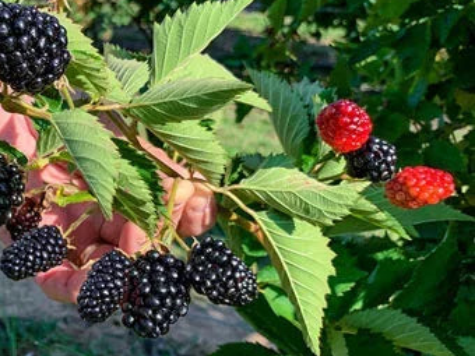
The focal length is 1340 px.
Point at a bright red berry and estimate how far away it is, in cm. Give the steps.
Location: (419, 187)
Edge pixels: (386, 191), (453, 182)
Size in the image = sqrt((453 - 386)^2 + (191 - 182)^2) = 68 px
True size: about 3.0 cm
Distance = focal length * true size / size in the image = 1340 * 3.0 / 68 = 59.1 cm
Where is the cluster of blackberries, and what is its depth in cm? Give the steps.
Location: (164, 286)
Edge pixels: (77, 299), (252, 272)
Size in the image = sqrt((252 - 77)^2 + (299 - 272)^2) = 177 px
True size: about 7.7 cm
Distance = focal length * true size / size in the image = 1340 * 7.7 / 177 = 58.3 cm
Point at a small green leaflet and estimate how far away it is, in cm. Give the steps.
Location: (301, 268)
Edge pixels: (284, 215), (319, 353)
Size in the image = sqrt((319 - 284)^2 + (353 - 215)^2) = 142 px
True size: about 6.2 cm
Distance = focal length * true size / size in the image = 1340 * 6.2 / 142 = 58.5 cm
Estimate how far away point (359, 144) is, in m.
0.598
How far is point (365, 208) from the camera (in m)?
0.592
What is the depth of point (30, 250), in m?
0.618
